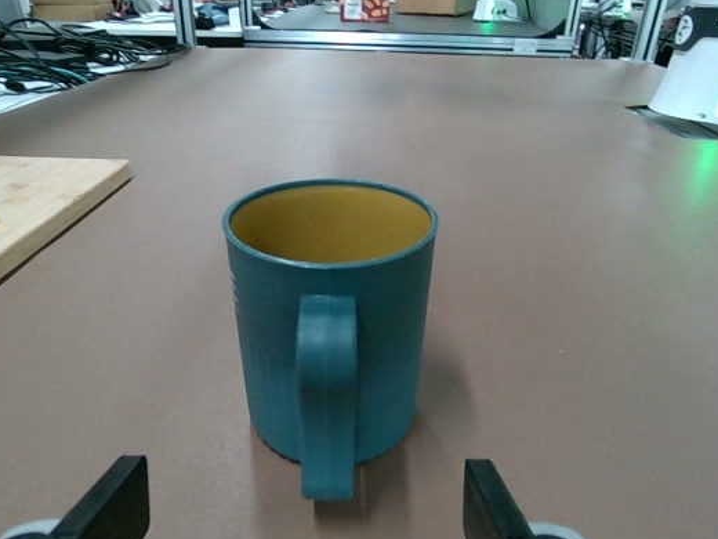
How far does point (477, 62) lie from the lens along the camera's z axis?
124.9cm

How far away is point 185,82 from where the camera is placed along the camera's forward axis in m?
0.966

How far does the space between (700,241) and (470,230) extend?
0.176 m

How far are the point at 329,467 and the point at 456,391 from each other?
0.099 metres

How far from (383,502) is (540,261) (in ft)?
0.759

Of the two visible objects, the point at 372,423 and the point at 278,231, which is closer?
the point at 372,423

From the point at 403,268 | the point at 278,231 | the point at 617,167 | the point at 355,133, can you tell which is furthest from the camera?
the point at 355,133

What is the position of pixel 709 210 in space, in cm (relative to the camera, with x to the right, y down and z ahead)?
(30.6, -5.1, 47.3)

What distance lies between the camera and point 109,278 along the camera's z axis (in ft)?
1.116

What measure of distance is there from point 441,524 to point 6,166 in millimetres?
495

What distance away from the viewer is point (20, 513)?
0.190 metres

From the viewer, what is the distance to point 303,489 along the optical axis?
17.9cm

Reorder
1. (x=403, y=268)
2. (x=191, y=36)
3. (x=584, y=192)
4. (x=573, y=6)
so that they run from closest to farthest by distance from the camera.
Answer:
(x=403, y=268) < (x=584, y=192) < (x=191, y=36) < (x=573, y=6)

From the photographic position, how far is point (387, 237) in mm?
234

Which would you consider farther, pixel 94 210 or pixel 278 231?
pixel 94 210

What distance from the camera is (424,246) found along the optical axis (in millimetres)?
186

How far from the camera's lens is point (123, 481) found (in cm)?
13.2

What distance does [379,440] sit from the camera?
0.212m

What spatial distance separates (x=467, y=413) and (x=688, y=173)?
465 mm

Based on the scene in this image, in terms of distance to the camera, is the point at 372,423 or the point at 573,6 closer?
the point at 372,423

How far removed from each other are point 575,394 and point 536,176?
1.088 feet

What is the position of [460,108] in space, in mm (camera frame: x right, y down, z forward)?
(155, -247, 824)

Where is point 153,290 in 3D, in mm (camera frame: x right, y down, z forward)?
(-127, 13, 328)
